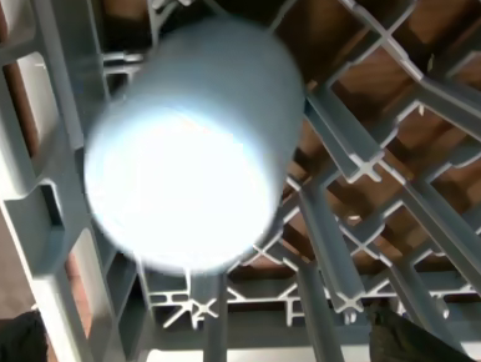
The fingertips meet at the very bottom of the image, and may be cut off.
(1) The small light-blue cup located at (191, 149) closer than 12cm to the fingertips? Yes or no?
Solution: Yes
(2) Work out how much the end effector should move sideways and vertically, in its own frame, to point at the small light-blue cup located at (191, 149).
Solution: Left by 0.2cm, up by 3.9cm
